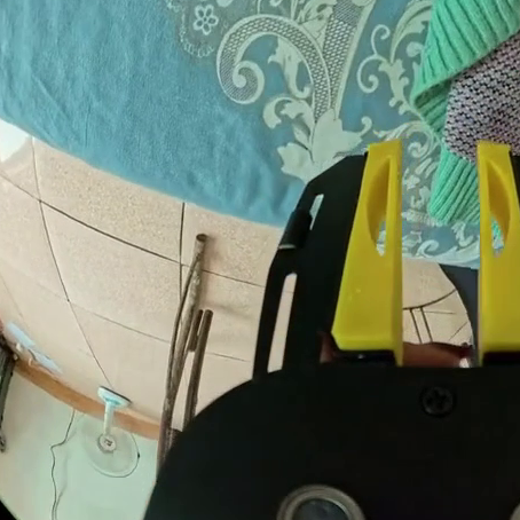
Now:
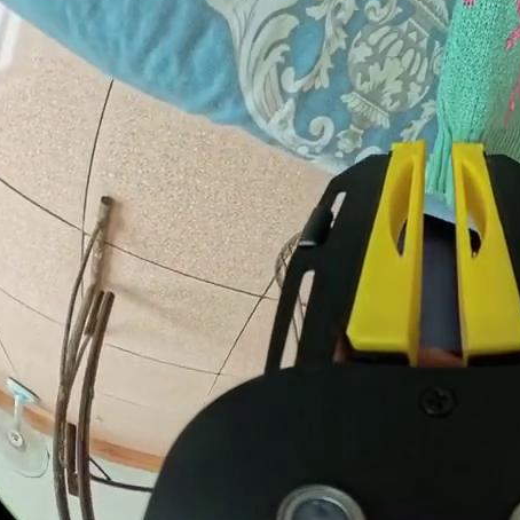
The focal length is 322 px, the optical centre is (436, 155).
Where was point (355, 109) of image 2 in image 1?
[412, 220]
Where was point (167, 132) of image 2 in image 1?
hidden
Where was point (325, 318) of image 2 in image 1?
on the gripper
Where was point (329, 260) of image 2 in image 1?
on the gripper
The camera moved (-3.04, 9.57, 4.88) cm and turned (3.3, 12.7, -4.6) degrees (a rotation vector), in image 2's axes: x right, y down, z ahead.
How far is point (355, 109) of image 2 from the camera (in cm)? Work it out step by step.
Match in image 1: (412, 220)
Lens distortion: small
Corrected for the turn = (412, 220) rotated by (-3.3, -12.7, 4.6) degrees = (331, 238)
Disparity in y = 238 - 109 = 129 px
Pixels from centre = 238 - 155 = 83 px
Depth = (focal length · move down - pixels from centre · move ahead) / disparity = (322 · 9.57 - 83 · 4.88) / 129 = (3081.54 - 405.04) / 129 = 2676.5 / 129 = 20.7 cm
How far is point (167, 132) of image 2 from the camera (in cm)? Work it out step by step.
Match in image 1: hidden, so can't triangulate
Depth ≈ 52.6 cm
